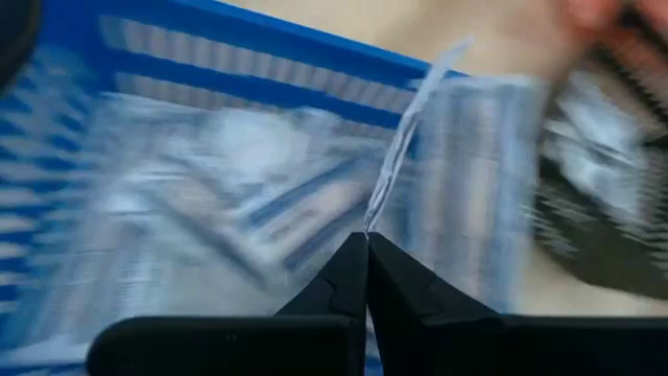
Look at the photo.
depth of point (388, 298)
[cm] Tell me briefly.
The depth at point (388, 298) is 7.7cm.

So how far away from us is point (139, 198) in this picture, in cm? Tell me briefly.
Point (139, 198) has a depth from the camera of 12.9cm.

need distance point (642, 84) to point (166, 128)
[cm] Tell me briefly.
The real-world distance between point (642, 84) and point (166, 128) is approximately 29.3cm.

Distance of point (76, 300) from the lens, in cm? Tell me briefly.
The camera is separated from point (76, 300) by 11.1cm.

Which is nearer to us in this shot, point (642, 84) or point (467, 170)? Use a full sentence.
In the comparison between point (642, 84) and point (467, 170), the closer to the camera is point (467, 170).

What distance is point (166, 128) from the camera at, in cm? Tell me briefly.
Judging by eye, point (166, 128) is 13.9cm from the camera.

Find the distance between point (333, 240) and the camera. [cm] Tell me briefly.
Measured from the camera, point (333, 240) is 14.9cm away.

